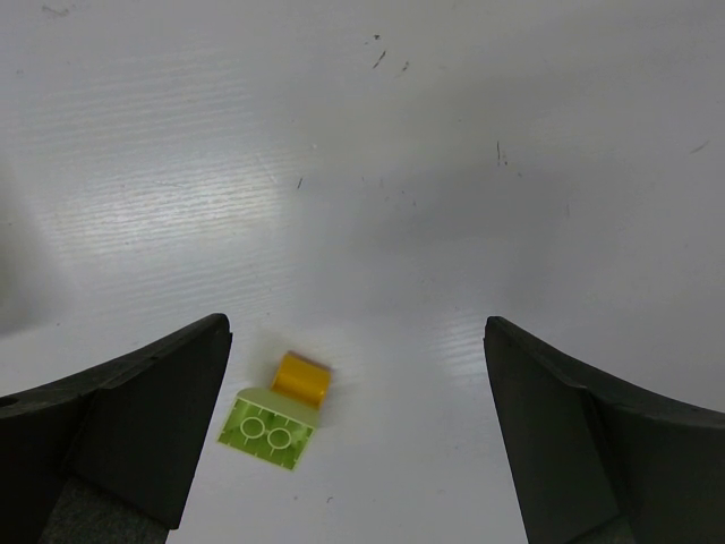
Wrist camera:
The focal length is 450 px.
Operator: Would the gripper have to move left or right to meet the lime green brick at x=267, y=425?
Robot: The answer is left.
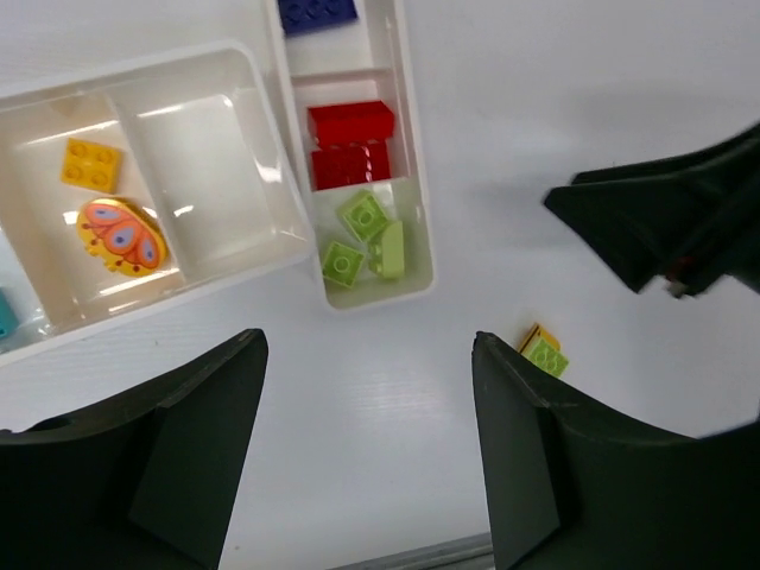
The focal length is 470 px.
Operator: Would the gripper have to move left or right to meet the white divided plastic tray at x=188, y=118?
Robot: The answer is left.
